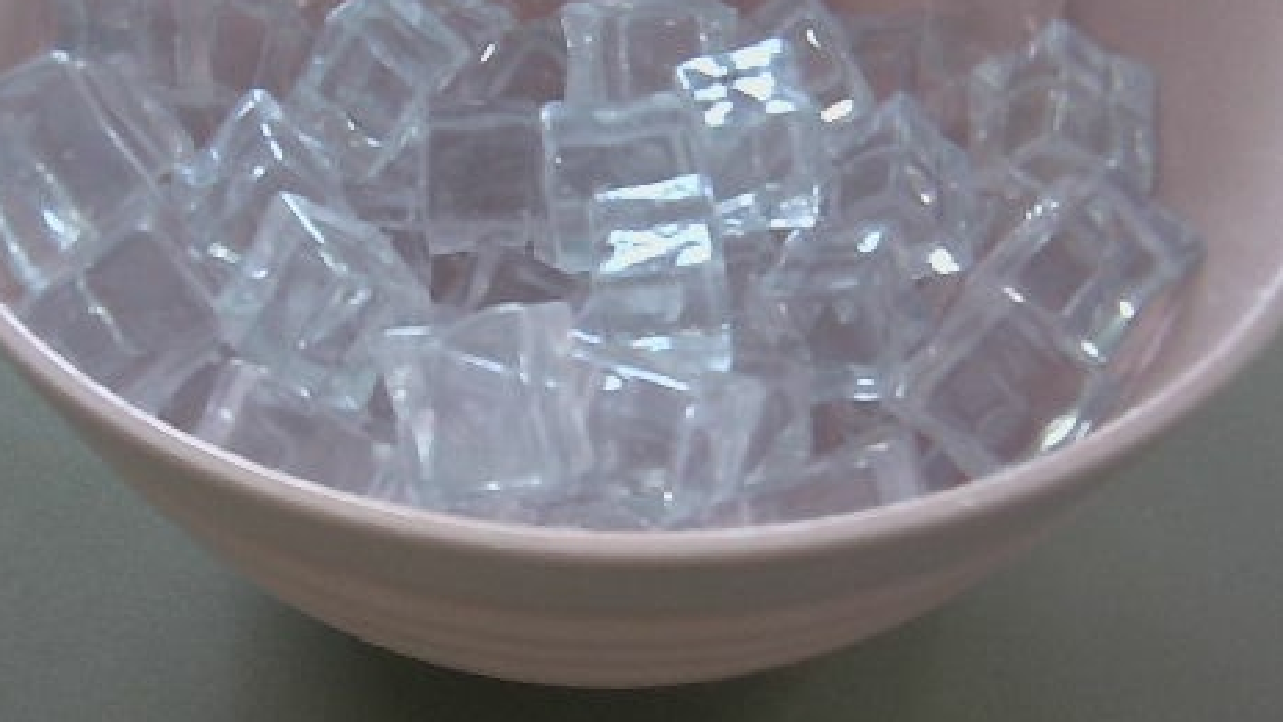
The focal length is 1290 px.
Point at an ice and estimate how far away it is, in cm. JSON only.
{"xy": [626, 45], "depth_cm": 22.0}
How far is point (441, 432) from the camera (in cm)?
16.9
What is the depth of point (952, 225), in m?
0.209
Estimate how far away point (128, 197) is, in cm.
18.4
